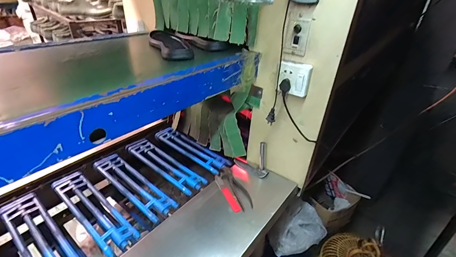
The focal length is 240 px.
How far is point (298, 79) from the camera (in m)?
0.640
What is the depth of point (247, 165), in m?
0.829
